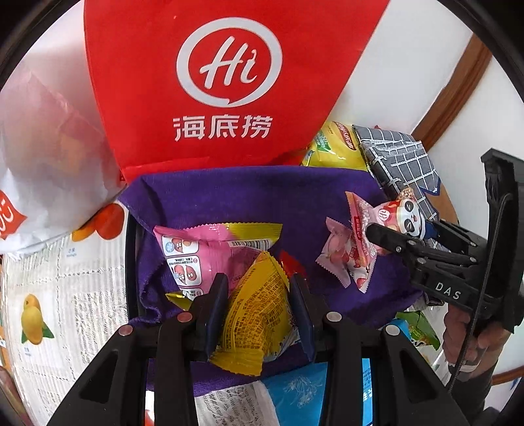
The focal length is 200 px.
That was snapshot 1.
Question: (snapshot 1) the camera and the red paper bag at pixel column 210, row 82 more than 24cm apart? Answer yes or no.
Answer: no

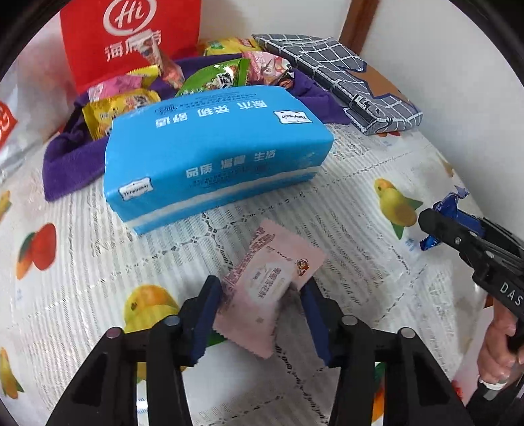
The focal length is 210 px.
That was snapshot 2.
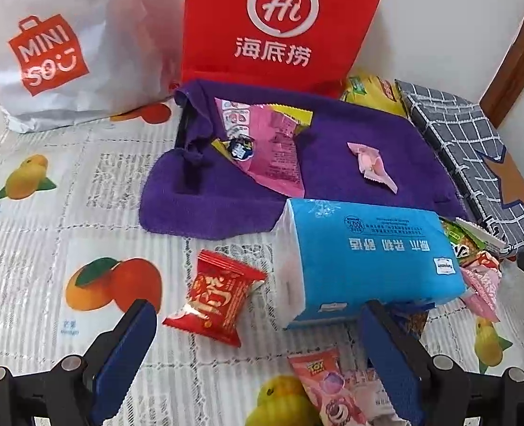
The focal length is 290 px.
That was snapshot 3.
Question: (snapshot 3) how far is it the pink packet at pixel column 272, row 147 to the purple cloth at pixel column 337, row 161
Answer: around 11.5cm

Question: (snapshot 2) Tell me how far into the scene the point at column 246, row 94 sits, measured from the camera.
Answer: around 14.3cm

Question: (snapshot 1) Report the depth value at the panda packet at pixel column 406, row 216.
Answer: around 14.4cm

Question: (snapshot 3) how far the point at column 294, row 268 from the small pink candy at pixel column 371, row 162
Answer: around 19.0cm

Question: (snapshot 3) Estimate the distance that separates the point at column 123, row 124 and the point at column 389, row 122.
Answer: around 37.2cm

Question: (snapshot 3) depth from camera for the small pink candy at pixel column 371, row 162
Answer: around 32.0cm

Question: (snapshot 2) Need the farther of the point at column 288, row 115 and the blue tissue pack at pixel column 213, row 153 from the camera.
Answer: the point at column 288, row 115

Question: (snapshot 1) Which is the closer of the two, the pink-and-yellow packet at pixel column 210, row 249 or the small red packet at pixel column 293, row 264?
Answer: the pink-and-yellow packet

